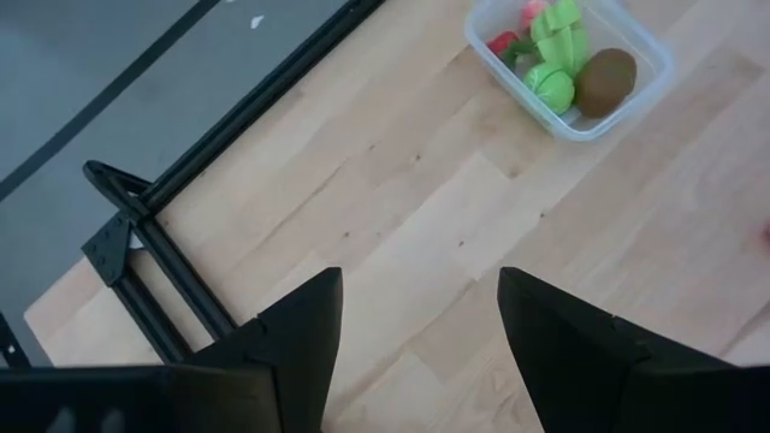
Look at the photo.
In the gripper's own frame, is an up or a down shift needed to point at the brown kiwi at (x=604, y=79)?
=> up
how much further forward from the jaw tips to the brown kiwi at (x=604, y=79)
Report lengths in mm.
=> 279
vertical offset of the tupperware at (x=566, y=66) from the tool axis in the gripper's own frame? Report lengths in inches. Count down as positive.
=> -2.7
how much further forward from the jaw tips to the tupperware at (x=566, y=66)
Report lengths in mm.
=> 302
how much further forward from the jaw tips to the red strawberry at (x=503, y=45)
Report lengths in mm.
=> 335
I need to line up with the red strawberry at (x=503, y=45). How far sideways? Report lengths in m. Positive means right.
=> 0.106
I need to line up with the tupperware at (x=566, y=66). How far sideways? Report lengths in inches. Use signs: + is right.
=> 6.3
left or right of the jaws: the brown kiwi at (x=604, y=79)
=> right
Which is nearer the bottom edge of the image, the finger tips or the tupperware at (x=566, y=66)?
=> the finger tips
